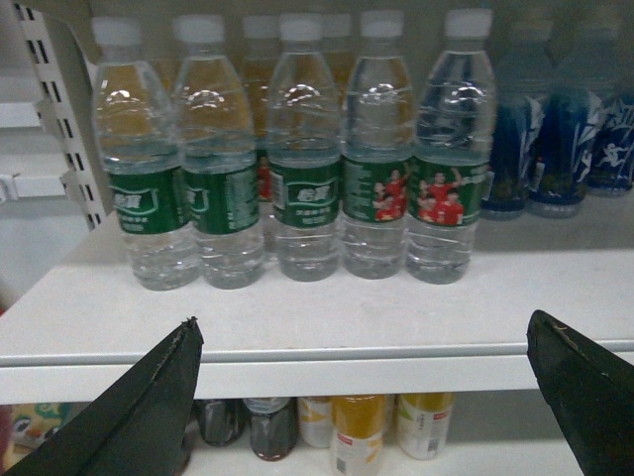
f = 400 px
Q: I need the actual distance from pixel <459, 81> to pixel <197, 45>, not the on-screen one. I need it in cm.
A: 19.8 cm
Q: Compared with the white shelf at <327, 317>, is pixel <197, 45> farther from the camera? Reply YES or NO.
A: NO
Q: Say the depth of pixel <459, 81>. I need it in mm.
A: 302 mm
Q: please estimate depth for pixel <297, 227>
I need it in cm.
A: 35.2 cm
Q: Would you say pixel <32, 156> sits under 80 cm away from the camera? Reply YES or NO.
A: YES
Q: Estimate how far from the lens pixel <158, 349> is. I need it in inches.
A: 3.3 in
